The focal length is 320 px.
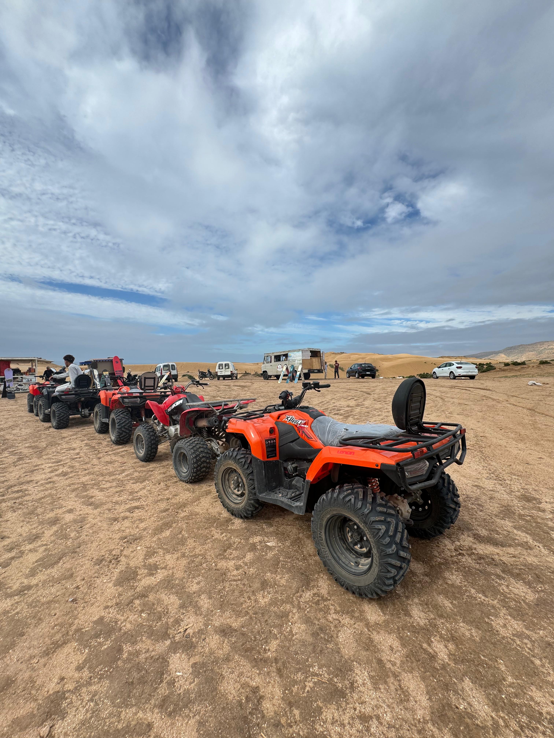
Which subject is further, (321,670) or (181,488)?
(181,488)

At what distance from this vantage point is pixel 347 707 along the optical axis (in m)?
1.62

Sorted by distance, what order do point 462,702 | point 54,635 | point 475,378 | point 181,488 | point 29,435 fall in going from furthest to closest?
point 475,378, point 29,435, point 181,488, point 54,635, point 462,702

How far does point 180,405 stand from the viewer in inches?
217

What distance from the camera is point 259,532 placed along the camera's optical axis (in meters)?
3.31

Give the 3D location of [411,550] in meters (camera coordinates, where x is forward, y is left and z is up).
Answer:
(2.97, -1.25, -1.70)

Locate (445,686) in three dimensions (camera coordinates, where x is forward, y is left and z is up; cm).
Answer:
(172, -91, -172)

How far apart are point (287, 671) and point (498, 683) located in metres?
1.14

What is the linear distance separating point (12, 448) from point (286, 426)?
6.89 meters

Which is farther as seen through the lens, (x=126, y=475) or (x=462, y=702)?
(x=126, y=475)

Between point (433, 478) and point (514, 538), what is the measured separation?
1.70m

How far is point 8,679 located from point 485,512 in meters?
4.29

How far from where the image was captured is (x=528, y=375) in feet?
59.9

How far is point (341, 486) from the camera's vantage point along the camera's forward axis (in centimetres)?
244

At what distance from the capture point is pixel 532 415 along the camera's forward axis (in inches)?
340

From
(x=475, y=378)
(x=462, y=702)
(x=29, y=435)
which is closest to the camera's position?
(x=462, y=702)

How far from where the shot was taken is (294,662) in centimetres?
187

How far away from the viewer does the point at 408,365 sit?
39.0 meters

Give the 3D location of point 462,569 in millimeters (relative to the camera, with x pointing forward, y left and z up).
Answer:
(2641, -1537, -1663)

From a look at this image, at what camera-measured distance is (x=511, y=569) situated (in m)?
2.62

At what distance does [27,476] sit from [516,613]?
6.33m

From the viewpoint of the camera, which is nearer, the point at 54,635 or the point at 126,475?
the point at 54,635

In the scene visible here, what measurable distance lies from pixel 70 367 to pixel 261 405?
619 centimetres
